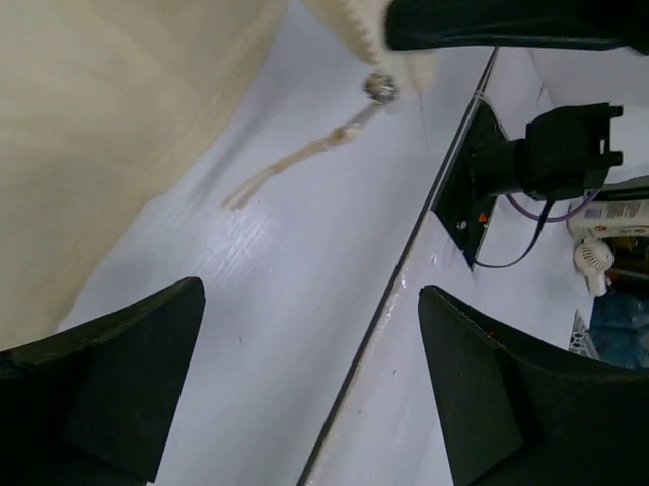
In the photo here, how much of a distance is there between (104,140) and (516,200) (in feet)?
1.82

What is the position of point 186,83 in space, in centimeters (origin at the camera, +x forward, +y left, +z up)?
(25.1, 8.8, 10.4)

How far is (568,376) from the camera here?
0.212ft

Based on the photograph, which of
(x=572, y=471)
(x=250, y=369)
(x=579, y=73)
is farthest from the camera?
(x=579, y=73)

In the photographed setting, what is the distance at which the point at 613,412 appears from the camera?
50 mm

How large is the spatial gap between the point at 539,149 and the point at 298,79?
261 mm

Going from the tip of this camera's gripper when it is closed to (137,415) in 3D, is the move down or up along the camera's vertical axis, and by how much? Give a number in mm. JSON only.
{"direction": "down", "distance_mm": 26}

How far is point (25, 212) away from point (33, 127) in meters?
0.04

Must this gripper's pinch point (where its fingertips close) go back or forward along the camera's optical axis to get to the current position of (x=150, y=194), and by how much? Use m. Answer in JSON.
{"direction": "forward", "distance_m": 0.087}

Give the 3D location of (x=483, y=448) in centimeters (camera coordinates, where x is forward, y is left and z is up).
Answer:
(9.0, -3.6, -4.6)

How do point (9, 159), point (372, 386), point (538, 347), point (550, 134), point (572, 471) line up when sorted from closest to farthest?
point (572, 471) < point (538, 347) < point (9, 159) < point (372, 386) < point (550, 134)

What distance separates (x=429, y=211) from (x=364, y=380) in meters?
0.19

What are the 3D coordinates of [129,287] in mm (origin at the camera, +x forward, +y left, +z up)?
(227, 112, -23)

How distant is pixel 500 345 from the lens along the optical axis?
0.284 feet

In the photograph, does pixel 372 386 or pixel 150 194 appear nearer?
pixel 150 194

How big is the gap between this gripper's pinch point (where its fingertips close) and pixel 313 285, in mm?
172

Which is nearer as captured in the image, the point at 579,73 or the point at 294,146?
the point at 294,146

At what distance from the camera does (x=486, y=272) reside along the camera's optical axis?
1.724 feet

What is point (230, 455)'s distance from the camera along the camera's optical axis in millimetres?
266

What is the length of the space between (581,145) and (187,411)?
413 mm

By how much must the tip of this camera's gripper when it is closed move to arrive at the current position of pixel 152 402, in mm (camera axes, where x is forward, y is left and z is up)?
(-40, 42, -27)

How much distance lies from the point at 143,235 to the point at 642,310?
4115 millimetres

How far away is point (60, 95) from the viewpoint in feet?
0.68

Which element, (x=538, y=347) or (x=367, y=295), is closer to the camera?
(x=538, y=347)

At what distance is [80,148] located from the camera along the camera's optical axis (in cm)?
21.2

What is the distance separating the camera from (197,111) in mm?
257

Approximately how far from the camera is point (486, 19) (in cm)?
11.7
